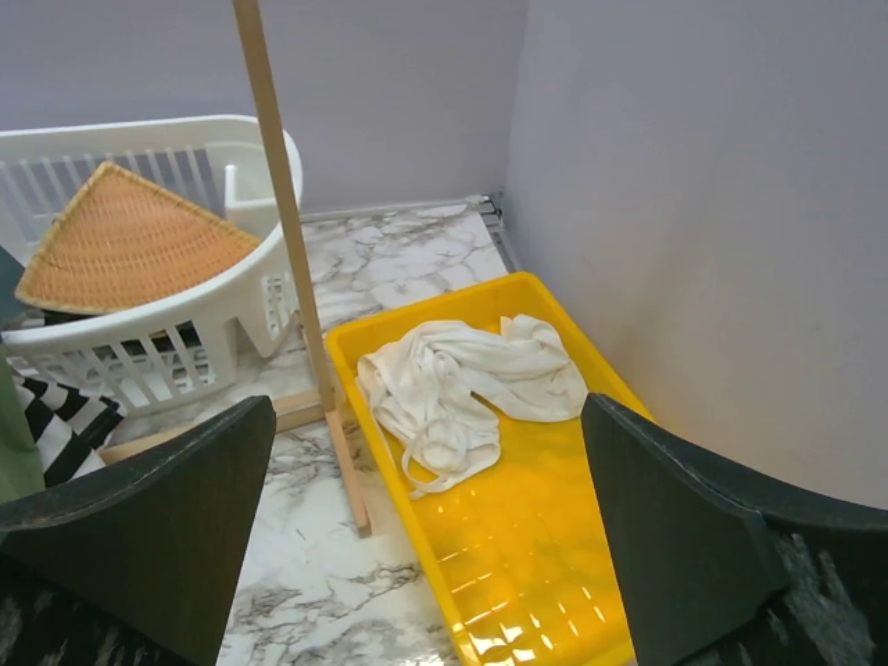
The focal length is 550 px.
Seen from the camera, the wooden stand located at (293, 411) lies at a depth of 522 millimeters.
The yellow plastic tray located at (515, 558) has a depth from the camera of 471 millimeters.
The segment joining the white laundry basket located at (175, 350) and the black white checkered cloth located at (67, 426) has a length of 101 millimeters.
